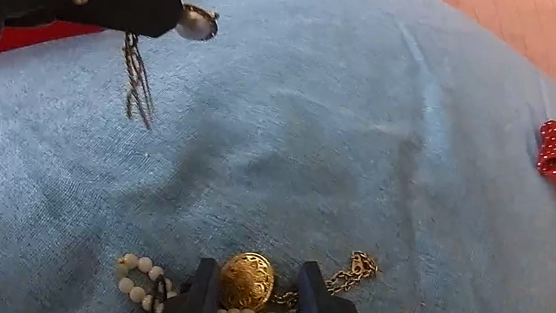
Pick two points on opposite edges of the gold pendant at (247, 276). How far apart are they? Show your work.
Physical size ≈ 2.1 cm
Endpoints: (245, 308), (249, 252)
Size in pixels = √((249 - 245)² + (308 - 252)²) = 56 px
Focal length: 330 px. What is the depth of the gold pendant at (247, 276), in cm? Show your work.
Depth = focal length × physical size / size in pixels = 330 × 2.1 / 56 = 12.4 cm
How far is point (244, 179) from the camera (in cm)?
14.7
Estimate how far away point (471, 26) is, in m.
0.316
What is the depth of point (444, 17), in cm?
30.3
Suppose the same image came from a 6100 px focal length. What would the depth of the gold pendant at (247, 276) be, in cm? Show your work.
Depth = focal length × physical size / size in pixels = 6100 × 2.1 / 56 = 228.8 cm
